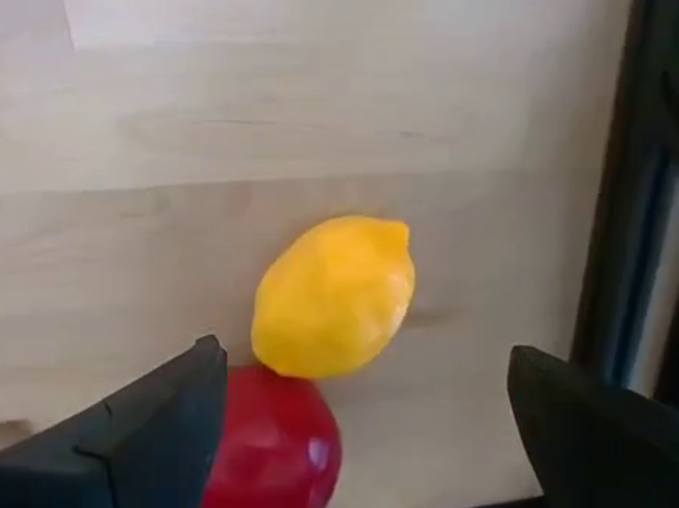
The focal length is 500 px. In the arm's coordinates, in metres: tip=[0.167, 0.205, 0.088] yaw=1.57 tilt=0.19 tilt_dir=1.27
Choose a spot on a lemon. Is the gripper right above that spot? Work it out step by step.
Lemon: pixel (334, 296)
Going straight down, the gripper lands at: (325, 252)
Offset right in the image ~ 0.001 m
Offset up in the image ~ -0.012 m
Image right, in the arm's axes = (cos(yaw), sin(yaw)) = (cos(1.57), sin(1.57)) = (0.001, 1.000)
Image up, in the arm's axes = (-sin(yaw), cos(yaw)) = (-1.000, 0.001)
Move = offset right * image right + offset up * image up = 0.001 * (0.001, 1.000) + (-0.012) * (-1.000, 0.001) = (0.012, 0.001) m
New position = tip + move = (0.167, 0.205) + (0.012, 0.001) = (0.179, 0.206) m
Length of the move = sqrt(0.012**2 + 0.001**2) = 0.012 m
Lined up (within 0.02 m)? 0.012 < 0.02, so yes
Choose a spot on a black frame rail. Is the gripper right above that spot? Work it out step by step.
Black frame rail: pixel (610, 227)
Going straight down, the gripper lands at: (325, 252)
Offset right in the image ~ 0.127 m
Offset up in the image ~ -0.005 m, after correcting for the viewing angle (in raw pixels, the point is above the landing spot)
Image right, in the arm's axes = (cos(yaw), sin(yaw)) = (cos(1.57), sin(1.57)) = (0.001, 1.000)
Image up, in the arm's axes = (-sin(yaw), cos(yaw)) = (-1.000, 0.001)
Move = offset right * image right + offset up * image up = 0.127 * (0.001, 1.000) + (-0.005) * (-1.000, 0.001) = (0.005, 0.127) m
New position = tip + move = (0.167, 0.205) + (0.005, 0.127) = (0.172, 0.332) m
Length of the move = sqrt(0.005**2 + 0.127**2) = 0.127 m
Lined up (within 0.02 m)? 0.127 >= 0.02, so no
